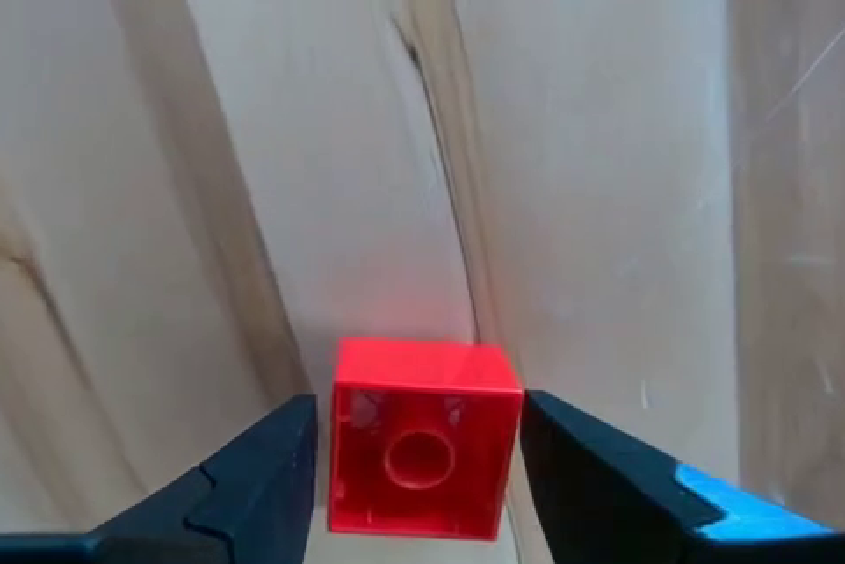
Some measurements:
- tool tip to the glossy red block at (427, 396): 1.4 cm
